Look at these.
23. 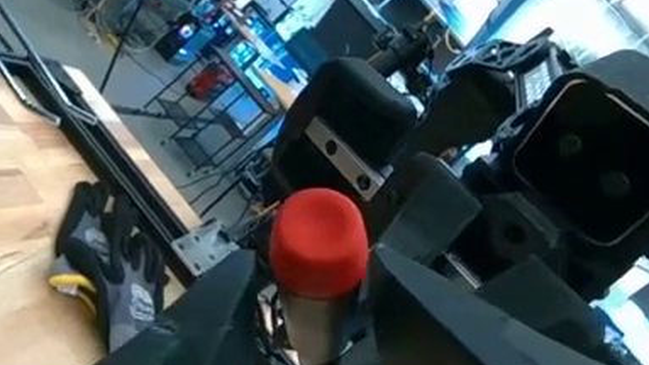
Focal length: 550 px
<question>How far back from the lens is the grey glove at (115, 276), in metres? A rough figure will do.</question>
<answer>0.46m</answer>
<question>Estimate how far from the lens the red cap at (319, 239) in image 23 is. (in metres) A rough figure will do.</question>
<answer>0.07m</answer>
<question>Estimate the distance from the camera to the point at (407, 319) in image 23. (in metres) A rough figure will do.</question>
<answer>0.09m</answer>
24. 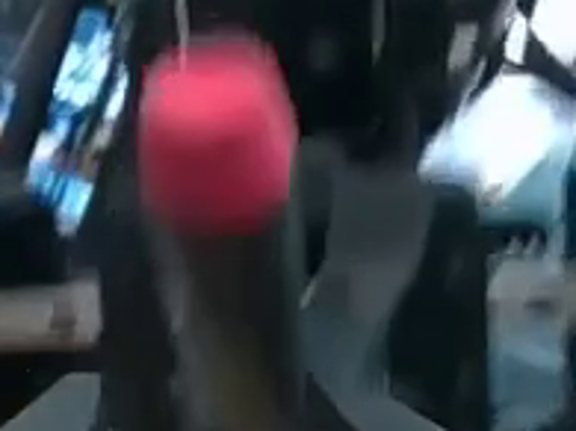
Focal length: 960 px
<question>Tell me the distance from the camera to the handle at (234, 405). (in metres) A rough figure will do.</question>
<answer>0.11m</answer>
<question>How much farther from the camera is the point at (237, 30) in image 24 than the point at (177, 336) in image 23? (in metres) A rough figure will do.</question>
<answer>0.15m</answer>
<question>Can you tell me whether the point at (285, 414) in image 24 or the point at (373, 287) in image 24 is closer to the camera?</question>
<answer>The point at (285, 414) in image 24</answer>
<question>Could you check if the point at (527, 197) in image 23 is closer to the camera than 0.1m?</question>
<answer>No</answer>
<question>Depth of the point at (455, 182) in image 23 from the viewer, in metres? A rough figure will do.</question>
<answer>0.18m</answer>
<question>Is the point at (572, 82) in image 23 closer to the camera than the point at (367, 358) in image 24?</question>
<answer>No</answer>
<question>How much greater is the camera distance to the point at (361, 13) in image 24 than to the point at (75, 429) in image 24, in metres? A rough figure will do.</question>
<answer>0.13m</answer>
